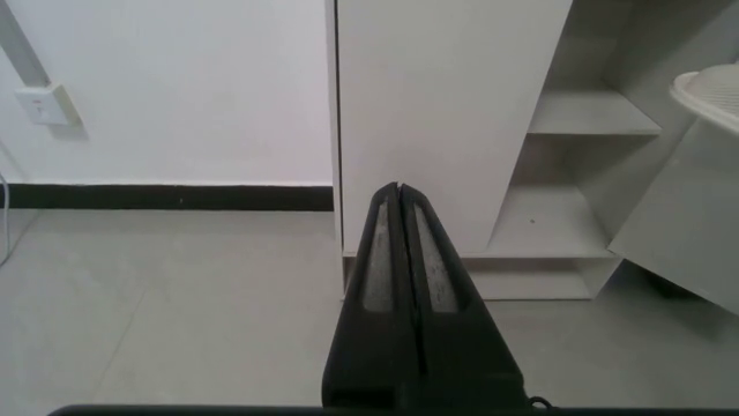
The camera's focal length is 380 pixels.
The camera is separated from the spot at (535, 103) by 40.0 cm.
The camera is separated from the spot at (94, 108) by 62.8 cm.
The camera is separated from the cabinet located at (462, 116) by 40.7 cm.
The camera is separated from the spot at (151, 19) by 54.8 cm.
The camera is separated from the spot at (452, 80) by 38.1 cm.
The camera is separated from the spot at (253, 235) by 72.3 cm.
